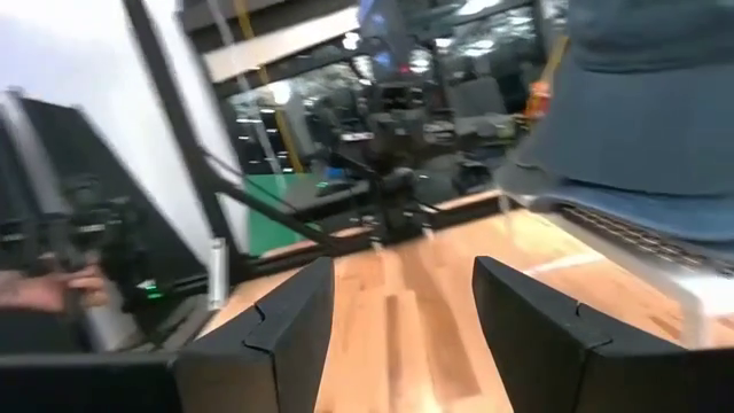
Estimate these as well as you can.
- Work out where to send the fingers, relative to themselves, to reach the blue hat at column 654, row 103. Measure in cm.
= 15.8 right, 3.6 up, 13.4 forward
